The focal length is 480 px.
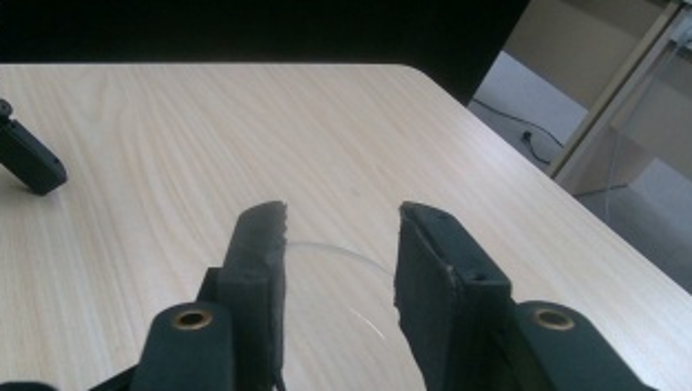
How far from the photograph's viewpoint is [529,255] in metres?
0.349

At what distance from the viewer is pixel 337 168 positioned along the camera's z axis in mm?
358

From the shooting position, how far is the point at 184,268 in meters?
0.246

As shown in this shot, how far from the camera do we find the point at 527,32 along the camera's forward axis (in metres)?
1.645

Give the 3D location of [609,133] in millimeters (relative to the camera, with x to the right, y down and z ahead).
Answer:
(816, -192, 1589)

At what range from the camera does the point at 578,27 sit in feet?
5.004

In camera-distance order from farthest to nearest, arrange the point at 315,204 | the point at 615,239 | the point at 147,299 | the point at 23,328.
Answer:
1. the point at 615,239
2. the point at 315,204
3. the point at 147,299
4. the point at 23,328

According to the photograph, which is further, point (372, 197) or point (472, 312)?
point (372, 197)

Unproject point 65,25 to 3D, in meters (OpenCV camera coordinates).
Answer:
(-0.429, -0.261, 0.698)

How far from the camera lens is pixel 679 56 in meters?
1.346

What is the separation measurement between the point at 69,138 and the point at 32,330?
14.5cm

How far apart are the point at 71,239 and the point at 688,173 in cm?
157.3

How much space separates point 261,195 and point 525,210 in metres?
0.211

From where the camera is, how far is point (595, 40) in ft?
4.910

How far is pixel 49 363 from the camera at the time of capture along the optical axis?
0.189 m

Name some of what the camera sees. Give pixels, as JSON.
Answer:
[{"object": "small clear plastic cup", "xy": [350, 350]}]

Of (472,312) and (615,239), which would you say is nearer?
(472,312)

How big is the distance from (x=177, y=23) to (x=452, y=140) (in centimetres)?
57.2
